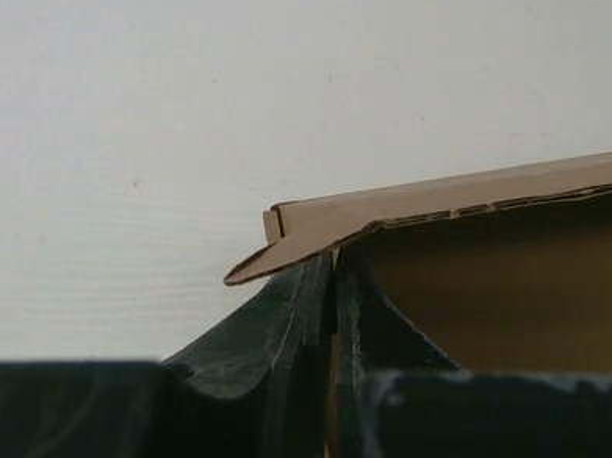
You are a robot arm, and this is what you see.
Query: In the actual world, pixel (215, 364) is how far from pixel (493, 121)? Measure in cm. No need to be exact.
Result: 26cm.
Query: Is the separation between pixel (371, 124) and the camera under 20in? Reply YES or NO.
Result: YES.
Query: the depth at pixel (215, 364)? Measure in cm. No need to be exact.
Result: 8cm.
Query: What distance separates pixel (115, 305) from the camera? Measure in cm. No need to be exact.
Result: 26cm.
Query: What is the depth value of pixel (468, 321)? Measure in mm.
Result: 265mm.
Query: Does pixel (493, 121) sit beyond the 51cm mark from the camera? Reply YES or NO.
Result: NO.
